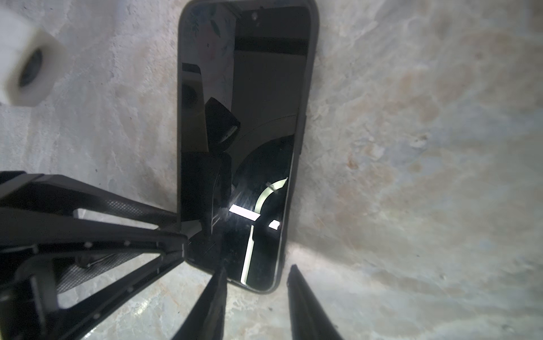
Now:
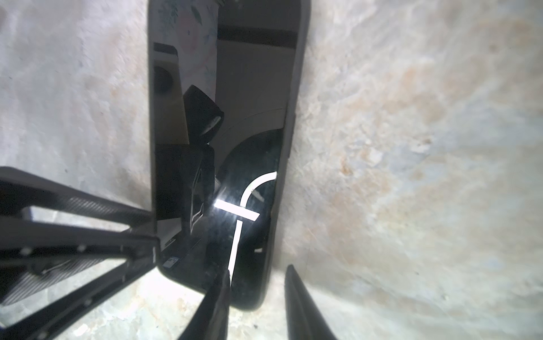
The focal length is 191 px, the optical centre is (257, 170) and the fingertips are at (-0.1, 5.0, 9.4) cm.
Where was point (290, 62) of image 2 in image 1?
[301, 70]
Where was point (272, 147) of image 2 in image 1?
[285, 146]
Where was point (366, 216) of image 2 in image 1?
[371, 205]
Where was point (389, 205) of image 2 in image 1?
[390, 195]
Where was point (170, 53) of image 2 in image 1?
[195, 72]
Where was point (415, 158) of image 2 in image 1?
[413, 153]
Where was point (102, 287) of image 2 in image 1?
[141, 277]
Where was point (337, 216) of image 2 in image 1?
[345, 206]
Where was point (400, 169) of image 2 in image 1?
[400, 162]
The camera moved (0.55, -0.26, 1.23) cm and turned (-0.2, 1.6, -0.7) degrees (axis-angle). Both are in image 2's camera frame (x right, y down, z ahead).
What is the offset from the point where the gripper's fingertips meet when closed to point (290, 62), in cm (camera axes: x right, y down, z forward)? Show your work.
In image 1: (301, 70)
Lens distortion: small
Corrected for the turn = (301, 70) rotated by (0.2, -1.6, 0.7) degrees = (297, 70)
Disparity in y = 70 − 62 = 8 px, too small to triangulate
Depth by eye ≈ 8.4 cm
Right of the camera ≈ 1.5 cm
Down from the camera ≈ -4.5 cm
From the fingertips = (right, down, depth) − fingertips = (1.5, -4.5, 8.4) − (-0.1, 5.0, 9.4) = (1.6, -9.5, -1.0) cm
If I closed now, would that point be between the fingertips? no
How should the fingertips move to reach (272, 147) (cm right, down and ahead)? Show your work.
In image 1: (285, 146)
Lens distortion: small
Corrected for the turn = (285, 146) rotated by (0.2, -1.6, 0.7) degrees = (280, 146)
Disparity in x = 280 − 272 = 8 px, too small to triangulate
Depth by eye ≈ 9.4 cm
Right of the camera = (x − centre x) × depth ÷ focal length = (272 − 257) × 9.4 ÷ 191 = 0.7 cm
Down from the camera = (y − centre y) × depth ÷ focal length = (147 − 170) × 9.4 ÷ 191 = -1.1 cm
From the fingertips = (right, down, depth) − fingertips = (0.7, -1.1, 9.4) − (-0.1, 5.0, 9.4) = (0.8, -6.1, 0.0) cm
If I closed now, would that point be between the fingertips? no
